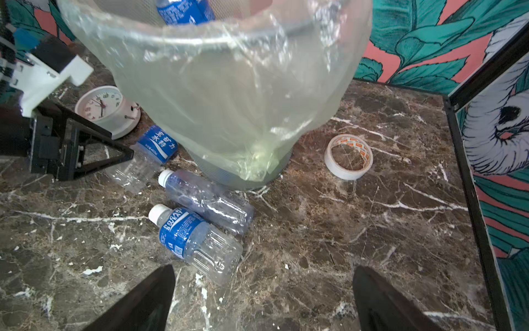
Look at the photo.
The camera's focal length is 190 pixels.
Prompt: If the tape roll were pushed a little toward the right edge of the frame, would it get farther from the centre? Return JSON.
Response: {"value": "yes"}

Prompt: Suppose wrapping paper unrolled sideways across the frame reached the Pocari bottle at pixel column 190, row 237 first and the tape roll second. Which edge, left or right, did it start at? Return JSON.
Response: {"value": "left"}

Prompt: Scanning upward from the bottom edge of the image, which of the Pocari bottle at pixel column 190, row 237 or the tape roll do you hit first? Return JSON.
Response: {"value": "the Pocari bottle"}

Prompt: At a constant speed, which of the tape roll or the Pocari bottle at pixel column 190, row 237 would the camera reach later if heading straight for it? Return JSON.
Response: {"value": "the tape roll"}

